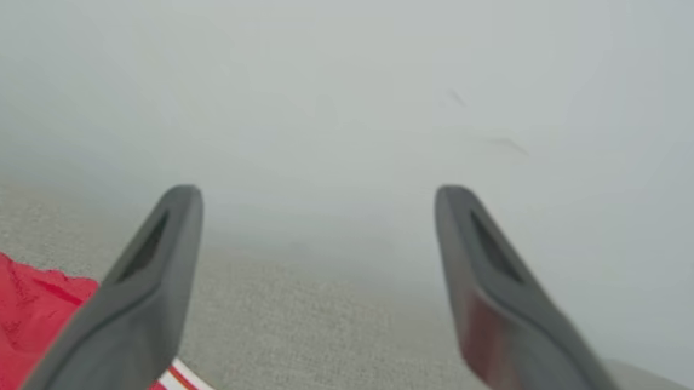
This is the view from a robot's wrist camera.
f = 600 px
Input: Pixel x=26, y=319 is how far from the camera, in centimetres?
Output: 28.6 cm
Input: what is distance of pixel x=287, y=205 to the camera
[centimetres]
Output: 53.6 cm
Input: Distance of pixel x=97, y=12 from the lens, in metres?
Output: 0.469 m
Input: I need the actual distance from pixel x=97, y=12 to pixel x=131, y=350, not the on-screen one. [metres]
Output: 0.463 m
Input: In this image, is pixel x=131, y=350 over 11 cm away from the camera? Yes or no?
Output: no
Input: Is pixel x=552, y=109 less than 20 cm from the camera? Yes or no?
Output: no
